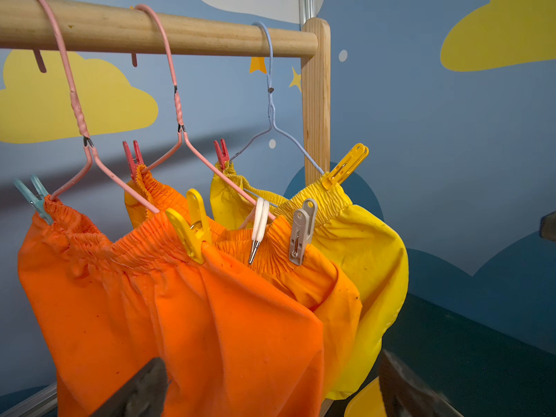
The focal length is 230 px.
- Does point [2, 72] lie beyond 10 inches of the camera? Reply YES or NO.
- YES
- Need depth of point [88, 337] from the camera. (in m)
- 0.202 metres, roughly.
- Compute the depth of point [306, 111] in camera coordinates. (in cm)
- 39.2 centimetres.
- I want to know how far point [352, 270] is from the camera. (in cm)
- About 26.2 centimetres from the camera.
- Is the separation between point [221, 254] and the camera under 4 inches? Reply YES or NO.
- NO
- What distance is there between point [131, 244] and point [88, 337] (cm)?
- Estimated: 10.2 centimetres.
